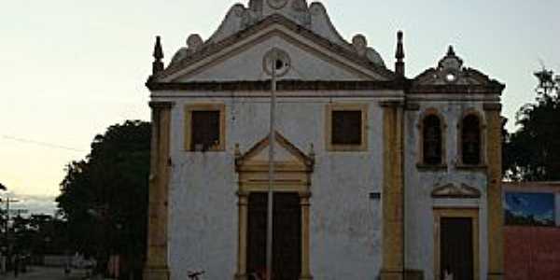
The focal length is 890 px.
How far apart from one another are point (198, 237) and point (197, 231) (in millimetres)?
187

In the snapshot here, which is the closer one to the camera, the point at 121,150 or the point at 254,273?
the point at 254,273

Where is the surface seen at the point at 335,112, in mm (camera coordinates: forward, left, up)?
(29594, -1847, 916)

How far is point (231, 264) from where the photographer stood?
29.0 meters

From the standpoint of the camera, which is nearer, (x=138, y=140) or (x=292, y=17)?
(x=292, y=17)

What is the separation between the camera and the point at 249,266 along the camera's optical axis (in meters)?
29.1

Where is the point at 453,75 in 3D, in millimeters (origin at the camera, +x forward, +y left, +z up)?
(29531, -5747, 2153)

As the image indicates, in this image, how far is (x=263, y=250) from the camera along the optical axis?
29.0 m

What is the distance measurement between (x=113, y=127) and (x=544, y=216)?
37.7 metres

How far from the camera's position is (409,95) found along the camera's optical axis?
97.0ft

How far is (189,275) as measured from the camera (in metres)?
29.0

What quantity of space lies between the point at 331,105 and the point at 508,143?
27.5 m

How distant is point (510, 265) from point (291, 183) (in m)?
8.68

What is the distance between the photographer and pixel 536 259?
3153 centimetres

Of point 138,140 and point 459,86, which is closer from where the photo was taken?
point 459,86

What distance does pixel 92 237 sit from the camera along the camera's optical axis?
142 feet

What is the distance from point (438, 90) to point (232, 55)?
696 centimetres

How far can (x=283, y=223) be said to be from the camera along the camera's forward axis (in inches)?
1154

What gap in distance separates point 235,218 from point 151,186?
3.08 m

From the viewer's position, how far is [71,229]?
47219 millimetres

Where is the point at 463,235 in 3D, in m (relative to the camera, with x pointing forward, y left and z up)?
(28.84, -5.95, -3.10)
